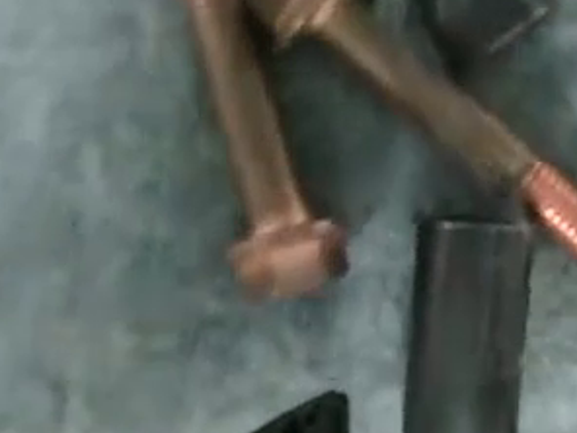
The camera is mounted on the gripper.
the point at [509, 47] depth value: 0.132 meters.
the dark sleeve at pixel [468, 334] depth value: 0.123 meters.
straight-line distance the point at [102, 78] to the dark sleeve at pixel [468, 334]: 0.068 meters.
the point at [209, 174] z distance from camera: 0.139 meters.
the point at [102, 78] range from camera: 0.140 meters.
